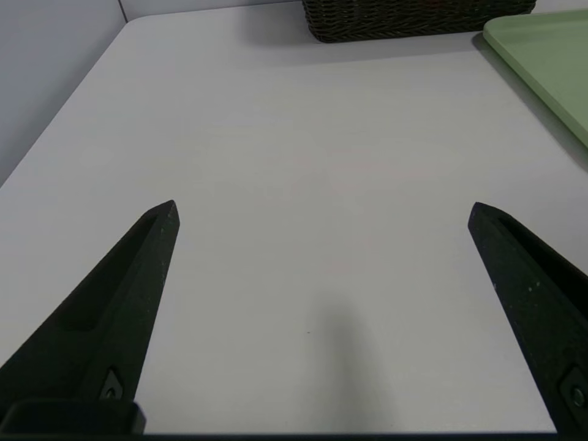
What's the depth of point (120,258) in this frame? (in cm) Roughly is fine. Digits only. 9
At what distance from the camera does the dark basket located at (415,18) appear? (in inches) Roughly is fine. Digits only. 16
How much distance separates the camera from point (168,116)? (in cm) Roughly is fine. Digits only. 36
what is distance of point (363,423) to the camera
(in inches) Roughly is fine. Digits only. 6
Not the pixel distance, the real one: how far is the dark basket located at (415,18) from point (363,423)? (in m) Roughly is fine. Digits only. 0.40
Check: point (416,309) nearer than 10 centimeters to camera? Nope.
